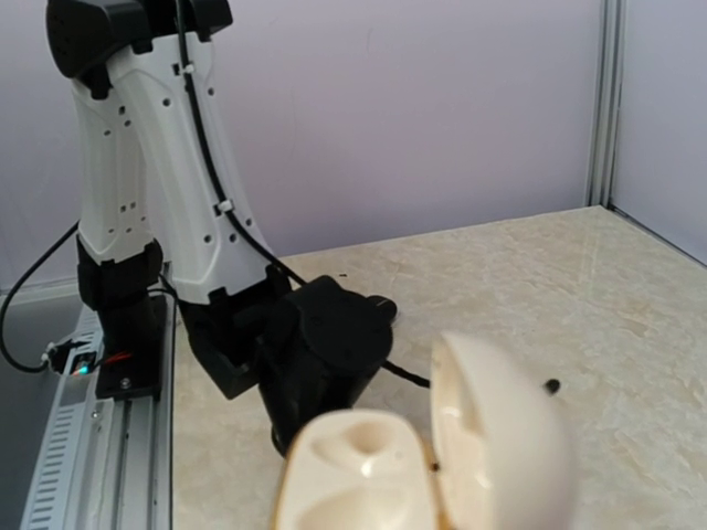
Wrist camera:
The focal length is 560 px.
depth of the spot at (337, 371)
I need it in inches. Roughly 12.2 inches from the viewpoint.
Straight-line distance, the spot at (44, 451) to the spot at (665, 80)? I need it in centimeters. Straight line: 93.8 centimeters.
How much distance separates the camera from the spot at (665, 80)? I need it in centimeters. 76.4 centimeters from the camera.
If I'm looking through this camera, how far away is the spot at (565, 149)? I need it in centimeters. 92.8 centimeters.
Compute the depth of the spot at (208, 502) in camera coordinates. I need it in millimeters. It's about 429 millimeters away.
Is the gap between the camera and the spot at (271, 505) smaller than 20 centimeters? no
